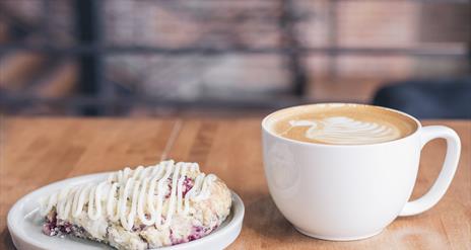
How long would the white coffee cup be if I held it up to a ruler? Answer in a sentence.
The estimate for the length of the white coffee cup is 12.4 cm.
How long would the white icing drizzle at (134, 194) be if I held it up to a ruler? Answer in a sentence.
The estimate for the length of the white icing drizzle at (134, 194) is 11.5 cm.
How long would the coffee cup rim at (338, 145) be if I held it up to a ruler? Answer in a sentence.
The estimate for the length of the coffee cup rim at (338, 145) is 11.1 cm.
How long would the cup handle be if I held it up to a ruler? Answer in a sentence.
The estimate for the length of the cup handle is 6.3 cm.
How much jaw opening does the cup handle require? Answer in a sentence.
Side to side, the width of the cup handle is about 3.0 cm.
How far does the cup handle at (443, 174) sit from the coffee cup rim at (338, 145)? Answer in a sentence.
distance from the coffee cup rim at (338, 145) to the cup handle at (443, 174) is roughly 11.2 cm
Compute the norm of the vector from the white coffee cup at (351, 180) to the white icing drizzle at (134, 194). Answer in a sentence.
The real-world distance between the white coffee cup at (351, 180) and the white icing drizzle at (134, 194) is approximately 14.2 cm.
